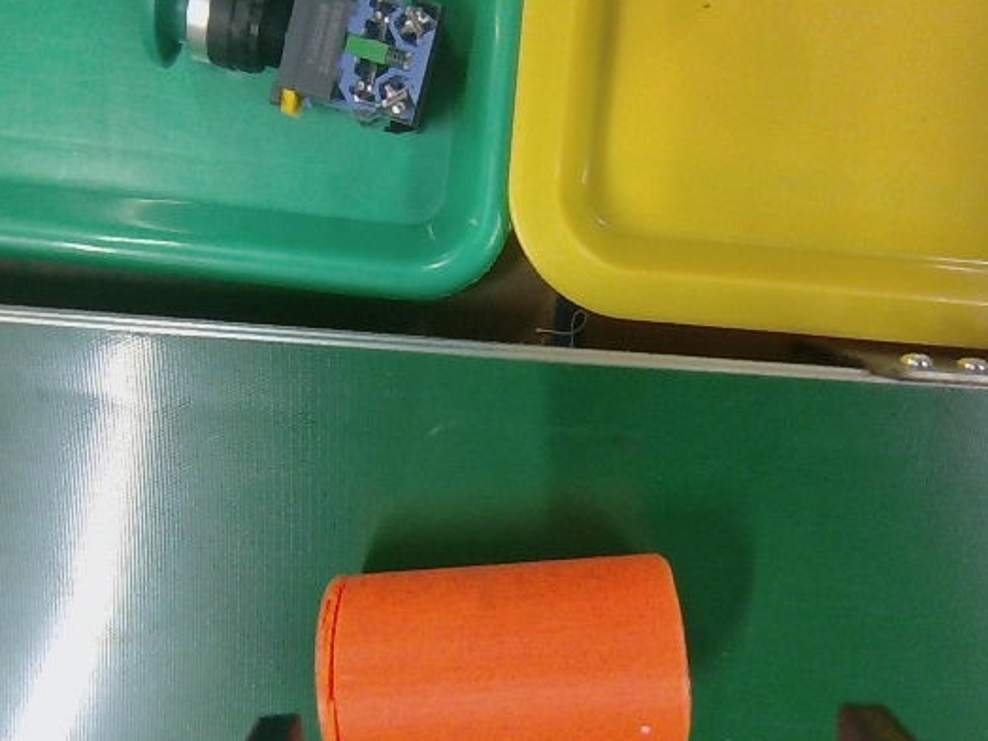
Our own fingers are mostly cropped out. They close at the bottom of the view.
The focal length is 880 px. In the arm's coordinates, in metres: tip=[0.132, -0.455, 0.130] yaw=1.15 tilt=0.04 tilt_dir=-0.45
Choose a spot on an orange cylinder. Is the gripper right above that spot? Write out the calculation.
Orange cylinder: pixel (502, 660)
Where the gripper would land: (555, 662)
Gap right in the picture ≈ -0.011 m
Gap up in the picture ≈ 0.000 m
Picture right, in the arm's axes = (cos(yaw), sin(yaw)) = (cos(1.15), sin(1.15)) = (0.408, 0.913)
Picture up, in the arm's axes = (-sin(yaw), cos(yaw)) = (-0.913, 0.408)
Move = gap right × picture right + gap up × picture up = -0.011 × (0.408, 0.913) + 0.000 × (-0.913, 0.408) = (-0.004, -0.010) m
Target = tip + move = (0.132, -0.455) + (-0.004, -0.010) = (0.128, -0.465) m
Distance to move = √((-0.004)² + (-0.010)²) = 0.011 m
Lined up (within 0.02 m)? 0.011 < 0.02, so yes
